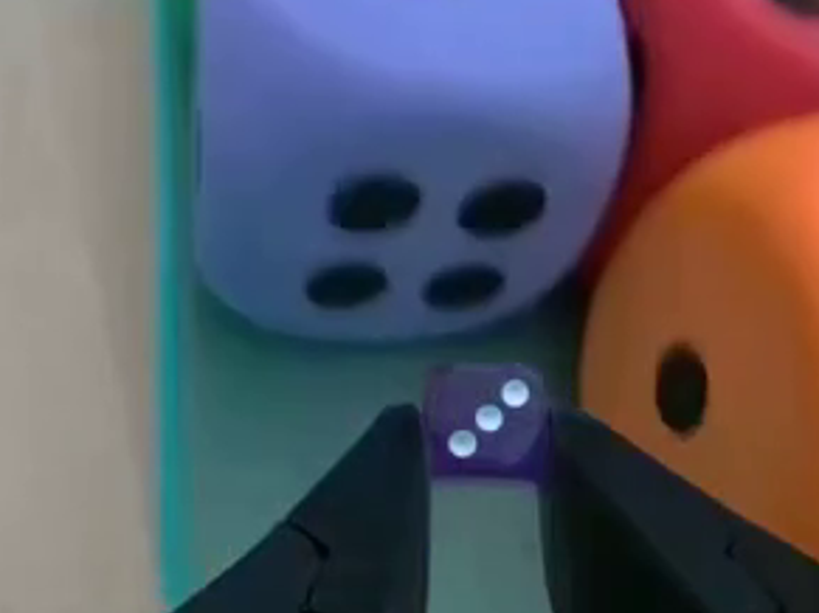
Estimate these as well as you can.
If the robot picked up the tray at (x=268, y=400) and carried it to the small purple die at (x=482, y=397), would that object end up farther from the camera or closer to it than where it started?
Answer:
closer
Does the small purple die have a width above 30 millimetres? Write 1 for yes and 0 for no.
Answer:
0
Relative to the small purple die, tell me if the tray at (x=268, y=400) is right or left in the image.
Answer:
left
